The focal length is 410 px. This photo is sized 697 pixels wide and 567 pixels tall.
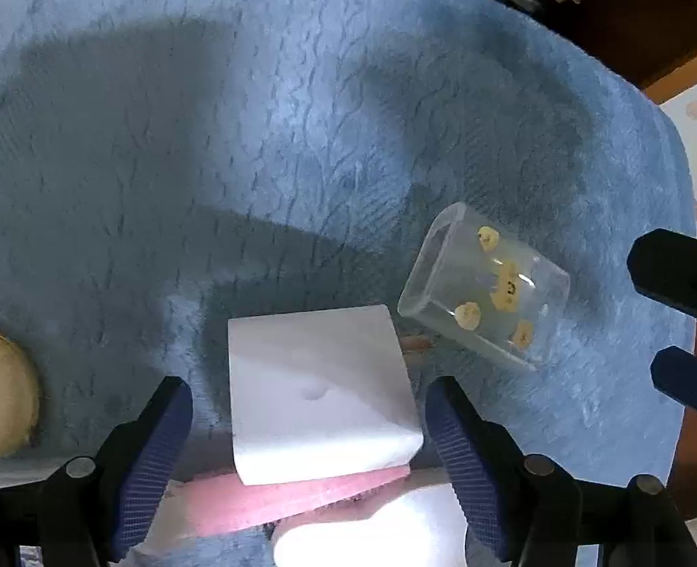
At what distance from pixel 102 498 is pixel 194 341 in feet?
0.263

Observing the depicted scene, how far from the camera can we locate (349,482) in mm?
128

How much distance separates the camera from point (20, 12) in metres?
0.128

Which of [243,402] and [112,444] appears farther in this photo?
[243,402]

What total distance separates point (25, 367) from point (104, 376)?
0.108 ft

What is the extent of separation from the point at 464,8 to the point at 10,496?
0.272 meters

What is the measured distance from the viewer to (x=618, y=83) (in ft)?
0.681

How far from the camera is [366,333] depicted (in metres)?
0.128

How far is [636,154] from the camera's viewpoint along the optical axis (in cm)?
20.3

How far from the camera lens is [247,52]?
15.4 cm

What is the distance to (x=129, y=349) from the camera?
134 millimetres

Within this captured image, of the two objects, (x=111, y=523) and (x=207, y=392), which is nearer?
(x=111, y=523)

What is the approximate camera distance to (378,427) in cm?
10.7

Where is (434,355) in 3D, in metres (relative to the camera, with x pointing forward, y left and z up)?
(0.160, -0.034, -0.028)

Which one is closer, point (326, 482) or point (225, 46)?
point (326, 482)

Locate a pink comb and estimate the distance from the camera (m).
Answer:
(278, 500), 0.122 m

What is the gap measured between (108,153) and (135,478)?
4.92 inches

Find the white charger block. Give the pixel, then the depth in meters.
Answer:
(318, 392), 0.112 meters

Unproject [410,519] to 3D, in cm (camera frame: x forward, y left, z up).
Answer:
(13.5, -2.5, -8.7)
